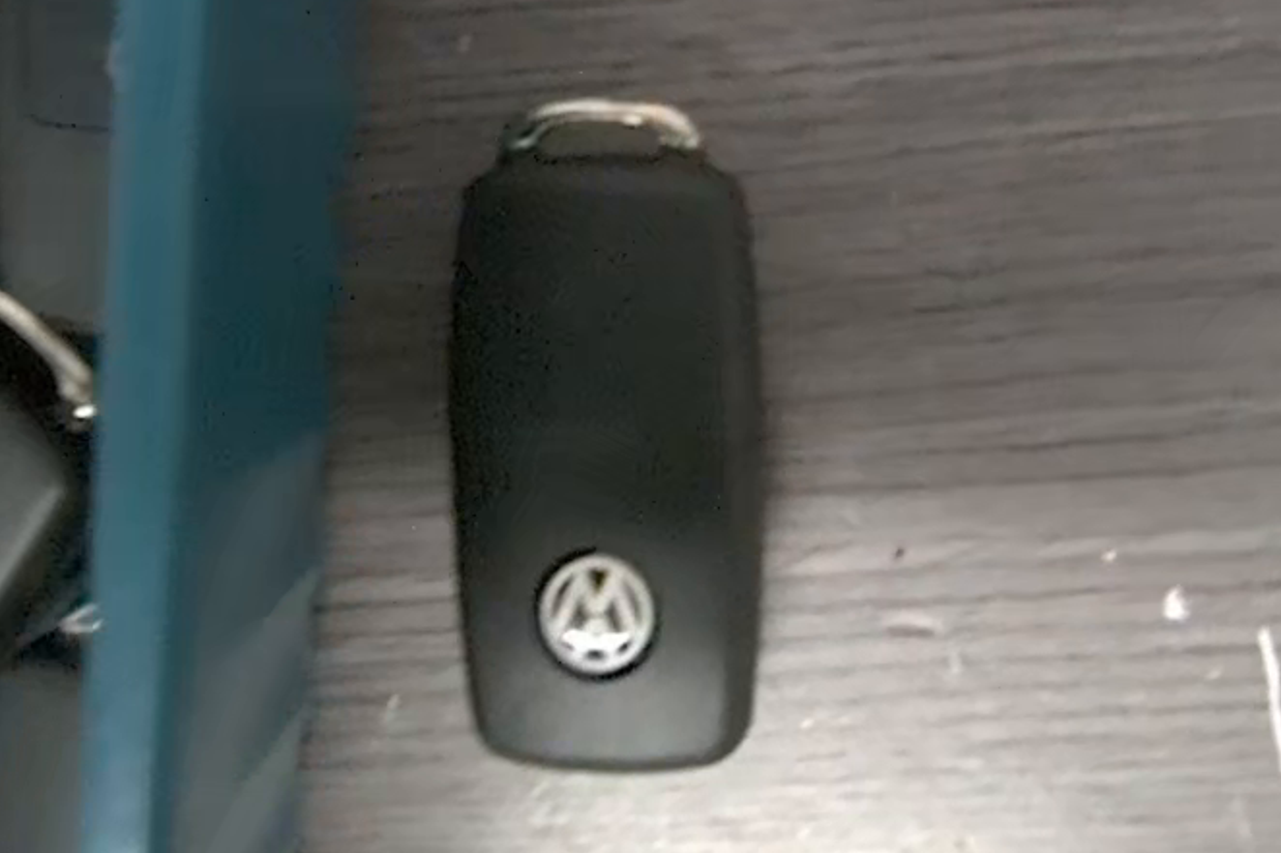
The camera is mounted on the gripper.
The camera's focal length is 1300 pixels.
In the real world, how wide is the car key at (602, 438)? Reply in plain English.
roughly 34 mm

